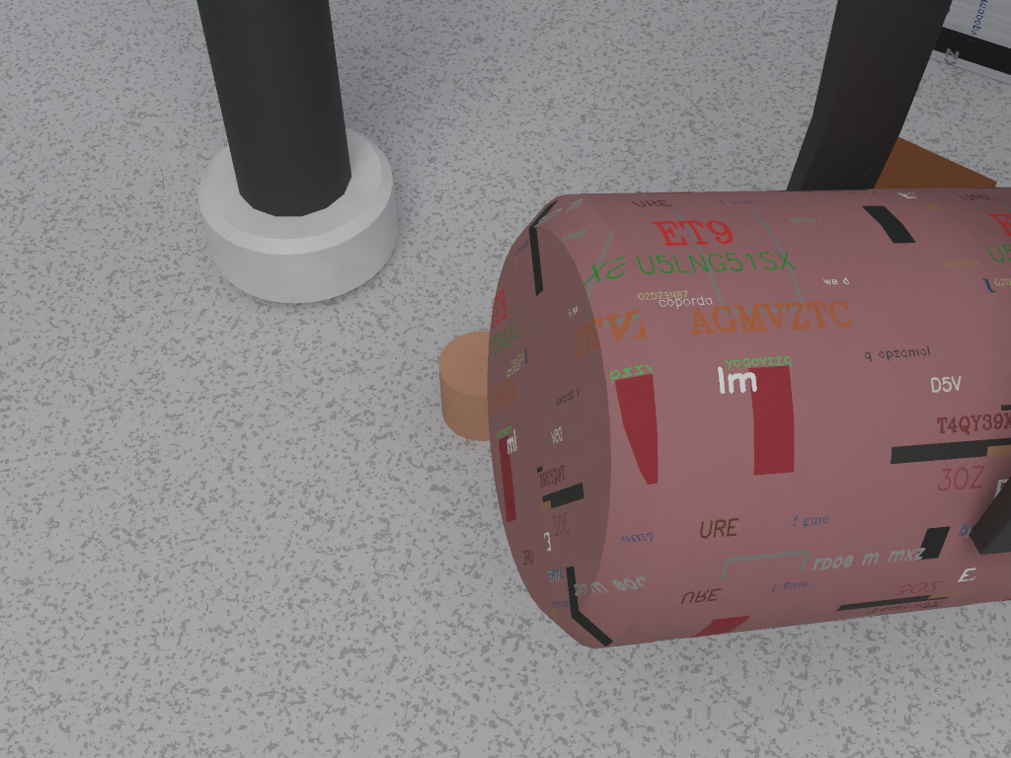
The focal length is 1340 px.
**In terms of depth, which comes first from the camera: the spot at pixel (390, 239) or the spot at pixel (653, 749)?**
The spot at pixel (653, 749).

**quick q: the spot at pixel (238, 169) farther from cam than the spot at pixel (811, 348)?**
Yes.

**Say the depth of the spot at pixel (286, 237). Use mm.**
498mm.

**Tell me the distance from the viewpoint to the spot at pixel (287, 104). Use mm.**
464mm.

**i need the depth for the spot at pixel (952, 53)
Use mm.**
607mm.

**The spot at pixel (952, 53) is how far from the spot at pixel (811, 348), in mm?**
428mm.

